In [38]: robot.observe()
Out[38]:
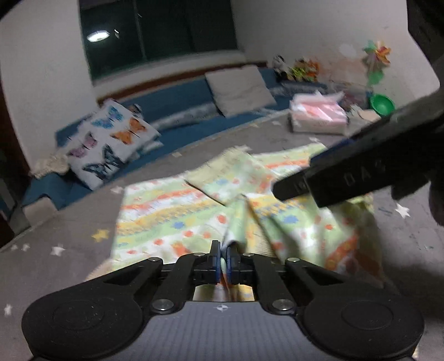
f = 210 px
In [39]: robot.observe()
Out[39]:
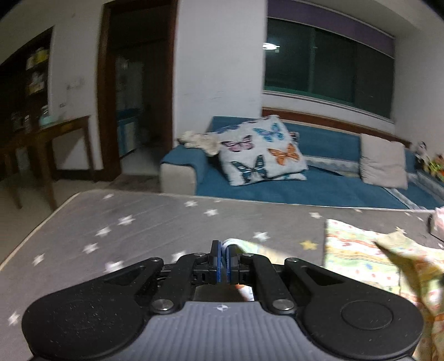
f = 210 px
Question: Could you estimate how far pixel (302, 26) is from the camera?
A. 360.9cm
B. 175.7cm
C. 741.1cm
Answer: B

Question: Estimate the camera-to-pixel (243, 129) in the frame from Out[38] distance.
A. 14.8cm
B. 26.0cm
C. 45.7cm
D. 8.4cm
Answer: C

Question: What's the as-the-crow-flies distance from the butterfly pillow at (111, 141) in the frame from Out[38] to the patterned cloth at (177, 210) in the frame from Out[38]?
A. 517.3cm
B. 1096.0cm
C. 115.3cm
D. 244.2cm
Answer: C

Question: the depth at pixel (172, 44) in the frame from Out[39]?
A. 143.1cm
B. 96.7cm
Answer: A

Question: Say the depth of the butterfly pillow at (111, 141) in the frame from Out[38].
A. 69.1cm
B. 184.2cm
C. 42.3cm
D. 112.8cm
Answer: D

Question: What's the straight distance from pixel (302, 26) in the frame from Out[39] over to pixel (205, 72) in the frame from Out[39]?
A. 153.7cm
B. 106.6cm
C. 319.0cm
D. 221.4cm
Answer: A

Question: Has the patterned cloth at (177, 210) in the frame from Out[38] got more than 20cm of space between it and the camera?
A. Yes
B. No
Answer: A

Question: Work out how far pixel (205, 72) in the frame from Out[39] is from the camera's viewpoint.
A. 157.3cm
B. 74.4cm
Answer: A

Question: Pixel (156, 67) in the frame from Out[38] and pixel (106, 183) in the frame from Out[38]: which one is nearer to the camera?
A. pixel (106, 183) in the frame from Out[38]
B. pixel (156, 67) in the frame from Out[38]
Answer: A

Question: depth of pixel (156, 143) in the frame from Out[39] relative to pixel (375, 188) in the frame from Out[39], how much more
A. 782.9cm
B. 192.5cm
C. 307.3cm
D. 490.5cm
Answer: B

